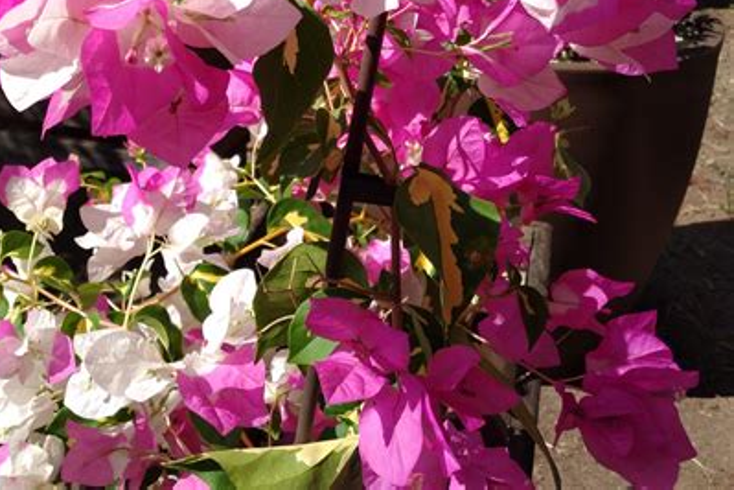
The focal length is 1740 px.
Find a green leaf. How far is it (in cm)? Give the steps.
Location: (293, 78)
Opposite edges: (262, 159), (317, 15)
Size in the image = √((317 - 262)² + (159 - 15)²) = 154 px
Physical size ≈ 8.6 cm
Depth = focal length × physical size / size in the image = 1740 × 8.6 / 154 = 97.2 cm
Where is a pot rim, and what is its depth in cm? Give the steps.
Location: (683, 52)
Opposite edges: (556, 70), (723, 39)
Size in the image = √((723 - 556)² + (70 - 39)²) = 170 px
Physical size ≈ 20.7 cm
Depth = focal length × physical size / size in the image = 1740 × 20.7 / 170 = 211.9 cm
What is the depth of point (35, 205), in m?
1.24
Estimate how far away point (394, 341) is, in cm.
102.1
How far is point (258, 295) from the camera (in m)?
1.08
